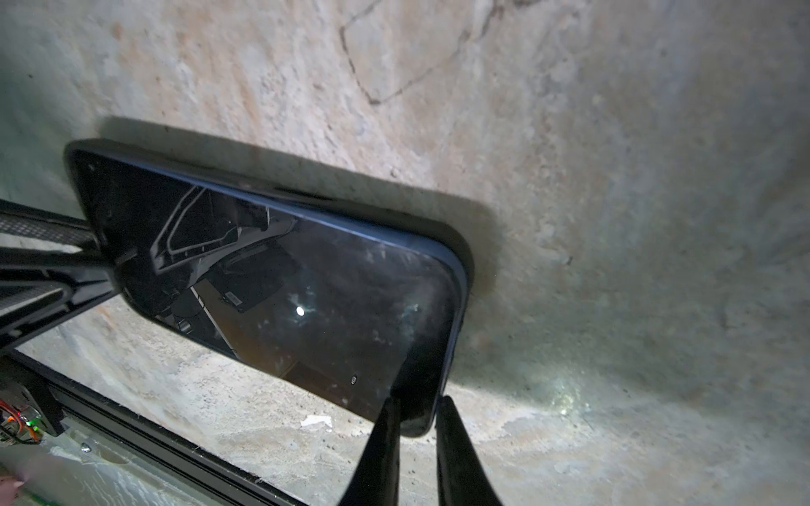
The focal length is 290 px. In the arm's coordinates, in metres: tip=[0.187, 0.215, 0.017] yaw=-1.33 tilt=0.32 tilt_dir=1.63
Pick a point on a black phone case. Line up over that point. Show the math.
Black phone case: pixel (333, 208)
Where the gripper would land: (414, 406)
Offset right in the picture ~ -0.024 m
Offset up in the picture ~ 0.062 m
Picture right, in the arm's axes = (cos(yaw), sin(yaw)) = (cos(-1.33), sin(-1.33)) = (0.238, -0.971)
Picture up, in the arm's axes = (-sin(yaw), cos(yaw)) = (0.971, 0.238)
Move = offset right * picture right + offset up * picture up = -0.024 * (0.238, -0.971) + 0.062 * (0.971, 0.238) = (0.054, 0.038) m
Goal = tip + move = (0.187, 0.215) + (0.054, 0.038) = (0.241, 0.253) m
Distance to move = sqrt(0.054**2 + 0.038**2) = 0.066 m
Lined up before moving (within 0.02 m)? 0.066 >= 0.02, so no
